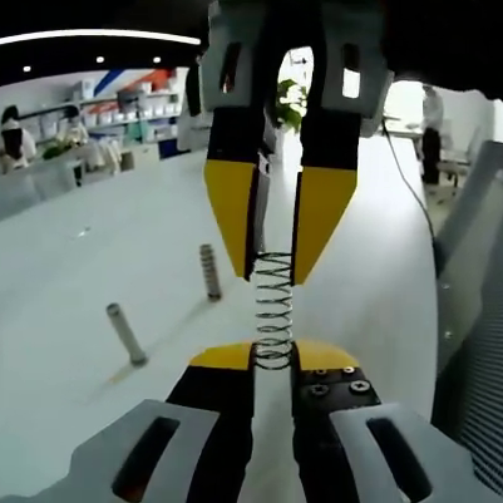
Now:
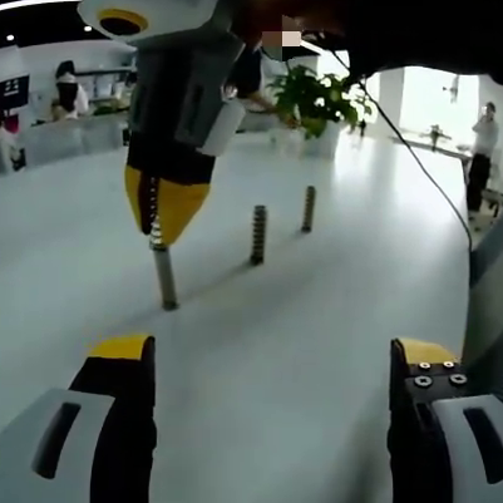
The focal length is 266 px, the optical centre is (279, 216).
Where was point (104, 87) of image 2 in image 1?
[49, 126]
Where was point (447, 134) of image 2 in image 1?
[395, 116]
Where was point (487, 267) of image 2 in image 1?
[451, 253]
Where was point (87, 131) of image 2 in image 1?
[39, 176]
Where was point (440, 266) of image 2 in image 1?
[404, 262]
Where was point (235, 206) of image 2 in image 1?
[188, 238]
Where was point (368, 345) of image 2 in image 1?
hidden
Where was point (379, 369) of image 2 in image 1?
hidden
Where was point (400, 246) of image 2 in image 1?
[359, 249]
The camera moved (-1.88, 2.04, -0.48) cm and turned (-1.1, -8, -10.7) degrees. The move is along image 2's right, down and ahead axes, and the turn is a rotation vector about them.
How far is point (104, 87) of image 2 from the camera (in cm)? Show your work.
In image 1: (49, 126)
Lens distortion: too large to triangulate
Estimated depth ~ 325.8 cm
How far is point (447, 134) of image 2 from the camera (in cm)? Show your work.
In image 1: (395, 116)
Lens distortion: too large to triangulate
Estimated depth ~ 336.9 cm
